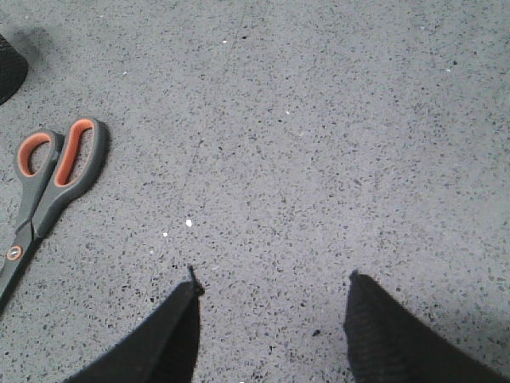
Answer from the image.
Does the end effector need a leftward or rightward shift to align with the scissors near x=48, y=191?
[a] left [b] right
a
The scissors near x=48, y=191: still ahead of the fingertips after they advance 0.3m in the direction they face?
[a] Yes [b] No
b
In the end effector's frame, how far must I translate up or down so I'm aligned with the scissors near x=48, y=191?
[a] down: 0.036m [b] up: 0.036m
a
